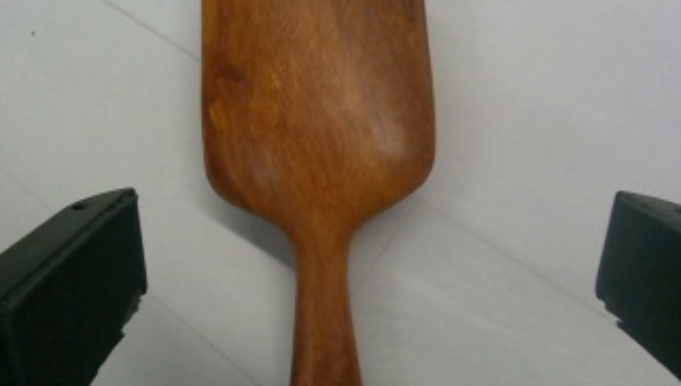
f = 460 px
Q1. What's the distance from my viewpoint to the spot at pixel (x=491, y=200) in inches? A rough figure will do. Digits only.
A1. 7

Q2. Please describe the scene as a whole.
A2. A smooth, brown wooden object with a broad, flat head and a narrow handle lies on a pale surface marked with faint lines. The dark jaws of a gripper are visible at the left and right edges, and both ends of the wooden object extend beyond the frame.

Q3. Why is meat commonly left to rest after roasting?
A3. Resting allows the meat to retain more of its juices when it is carved.

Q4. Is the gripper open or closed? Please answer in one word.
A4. Open

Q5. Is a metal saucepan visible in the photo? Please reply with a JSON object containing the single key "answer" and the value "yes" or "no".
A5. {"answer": "no"}

